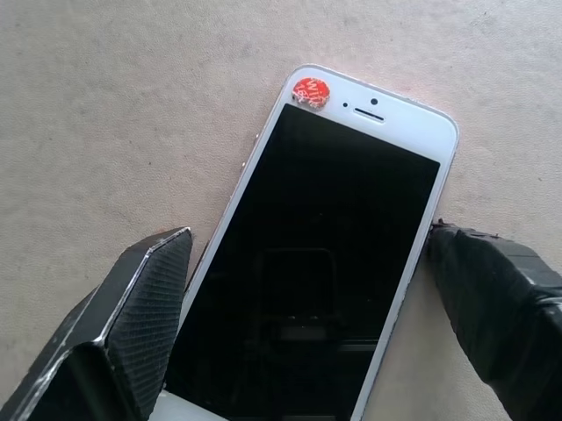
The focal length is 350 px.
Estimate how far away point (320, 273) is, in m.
0.098
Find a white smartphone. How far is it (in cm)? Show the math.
Position in the image: (299, 281)
Edges: (218, 226), (404, 292)
Apparent size = √((404 - 218)² + (292 - 226)²) = 197 px
Real size ≈ 5.7 cm
Distance = focal length × real size / apparent size = 350 × 5.7 / 197 = 10.1 cm
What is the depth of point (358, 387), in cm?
9.2
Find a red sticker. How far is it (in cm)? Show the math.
Position in the image: (311, 91)
Edges: (295, 85), (328, 98)
Apparent size = √((328 - 295)² + (98 - 85)²) = 35 px
Real size ≈ 1.2 cm
Distance = focal length × real size / apparent size = 350 × 1.2 / 35 = 12.0 cm
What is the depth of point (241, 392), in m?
0.091
